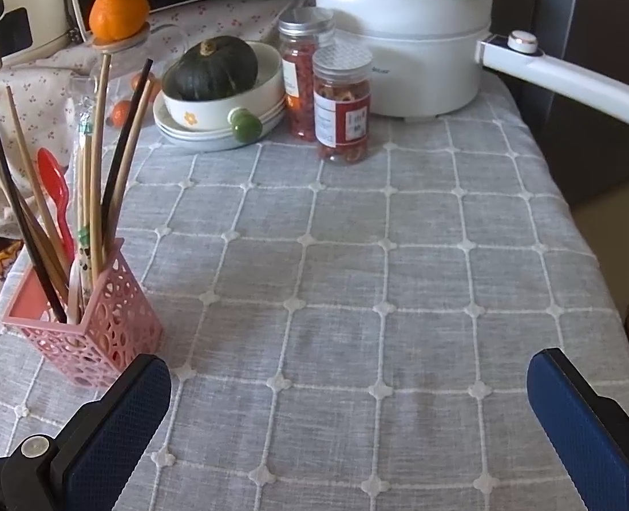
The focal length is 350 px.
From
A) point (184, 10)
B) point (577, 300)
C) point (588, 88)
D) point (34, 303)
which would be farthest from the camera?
point (184, 10)

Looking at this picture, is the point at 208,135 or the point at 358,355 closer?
the point at 358,355

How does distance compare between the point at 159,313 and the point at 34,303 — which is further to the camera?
the point at 159,313

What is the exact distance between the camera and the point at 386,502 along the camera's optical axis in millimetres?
232

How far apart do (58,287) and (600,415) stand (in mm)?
315

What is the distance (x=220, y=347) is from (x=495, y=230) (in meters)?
0.268

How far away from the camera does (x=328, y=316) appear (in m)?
0.333

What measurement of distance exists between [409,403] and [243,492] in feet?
0.424

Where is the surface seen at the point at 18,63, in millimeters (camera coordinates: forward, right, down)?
(537, -520, -312)

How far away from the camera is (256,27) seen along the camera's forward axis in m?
0.662

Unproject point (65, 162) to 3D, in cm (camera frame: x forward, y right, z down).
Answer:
(66.0, -45.8, -16.0)

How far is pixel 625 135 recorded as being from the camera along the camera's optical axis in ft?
2.225

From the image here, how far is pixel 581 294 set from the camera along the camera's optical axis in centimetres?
31.3

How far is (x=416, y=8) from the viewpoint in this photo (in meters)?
0.372

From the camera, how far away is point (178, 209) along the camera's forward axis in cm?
42.3

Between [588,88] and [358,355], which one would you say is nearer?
[358,355]

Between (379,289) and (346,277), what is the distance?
0.030 metres

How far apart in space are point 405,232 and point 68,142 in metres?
0.606

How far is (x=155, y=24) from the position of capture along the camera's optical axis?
1.895 ft

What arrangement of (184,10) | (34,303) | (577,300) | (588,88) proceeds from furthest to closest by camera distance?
(184,10)
(588,88)
(577,300)
(34,303)

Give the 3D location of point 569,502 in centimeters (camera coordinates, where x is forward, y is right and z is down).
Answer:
(20.6, 16.2, 16.8)

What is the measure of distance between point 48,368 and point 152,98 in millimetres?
411

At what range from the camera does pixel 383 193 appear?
16.42 inches
